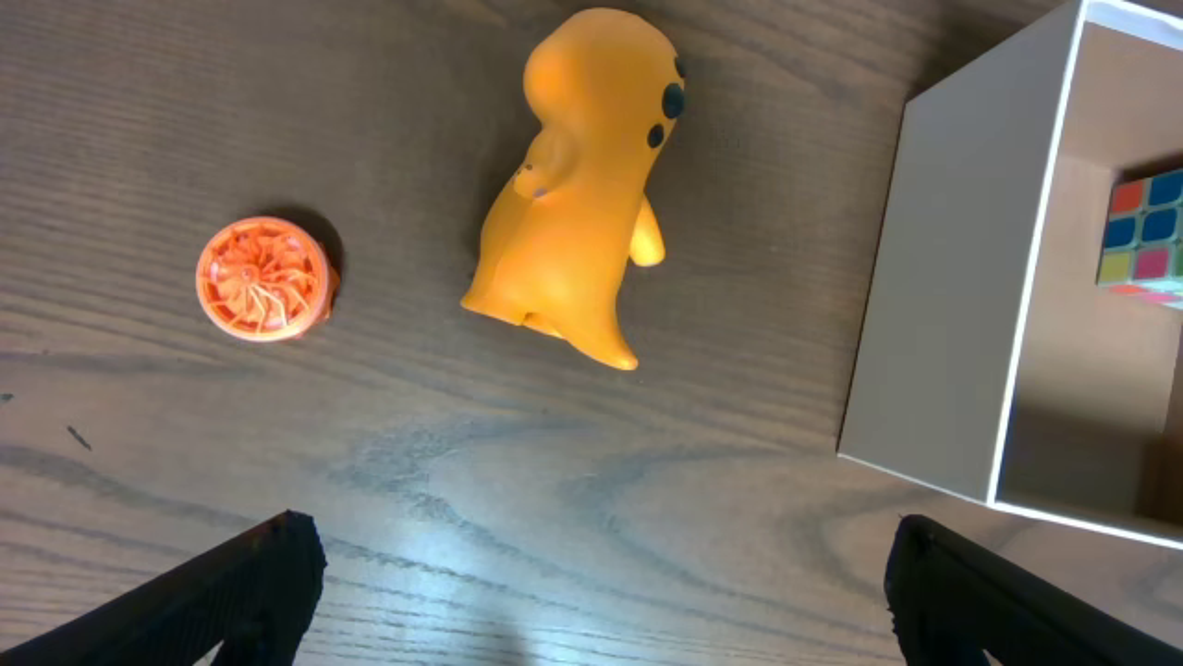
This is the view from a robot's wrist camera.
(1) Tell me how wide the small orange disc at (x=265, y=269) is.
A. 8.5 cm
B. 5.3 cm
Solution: B
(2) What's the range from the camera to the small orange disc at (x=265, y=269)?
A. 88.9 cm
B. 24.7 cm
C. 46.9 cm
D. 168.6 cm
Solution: B
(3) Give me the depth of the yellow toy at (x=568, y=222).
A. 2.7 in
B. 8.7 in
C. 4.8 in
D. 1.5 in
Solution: B
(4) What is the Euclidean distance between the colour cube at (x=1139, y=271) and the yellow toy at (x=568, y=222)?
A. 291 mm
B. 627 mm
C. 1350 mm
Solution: A
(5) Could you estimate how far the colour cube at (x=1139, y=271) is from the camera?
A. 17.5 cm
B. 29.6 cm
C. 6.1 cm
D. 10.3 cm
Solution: B
